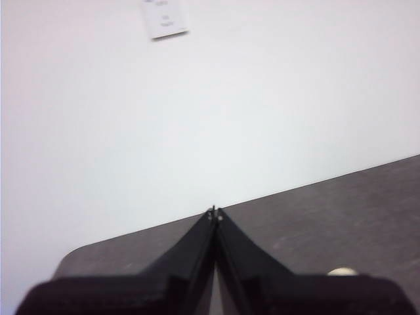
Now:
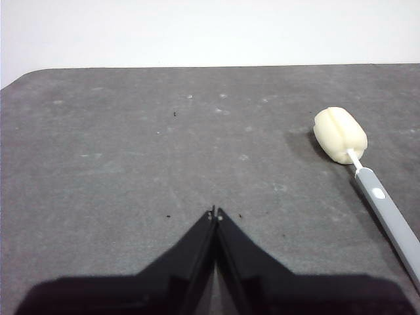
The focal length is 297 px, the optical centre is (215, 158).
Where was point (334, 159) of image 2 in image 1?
out of view
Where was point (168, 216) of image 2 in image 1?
out of view
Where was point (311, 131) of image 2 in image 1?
hidden
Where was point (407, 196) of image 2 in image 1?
out of view
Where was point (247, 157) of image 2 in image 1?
out of view
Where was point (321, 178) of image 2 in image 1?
out of view
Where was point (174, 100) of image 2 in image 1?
hidden
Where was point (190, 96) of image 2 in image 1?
hidden
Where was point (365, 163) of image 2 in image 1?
out of view
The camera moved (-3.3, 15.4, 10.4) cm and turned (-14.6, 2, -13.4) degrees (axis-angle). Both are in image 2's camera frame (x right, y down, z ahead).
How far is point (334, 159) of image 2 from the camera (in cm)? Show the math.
Same point in image 1: out of view, so can't triangulate
Estimated depth ≈ 38.0 cm
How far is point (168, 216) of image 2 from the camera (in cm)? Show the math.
Same point in image 1: out of view, so can't triangulate
Estimated depth ≈ 29.5 cm
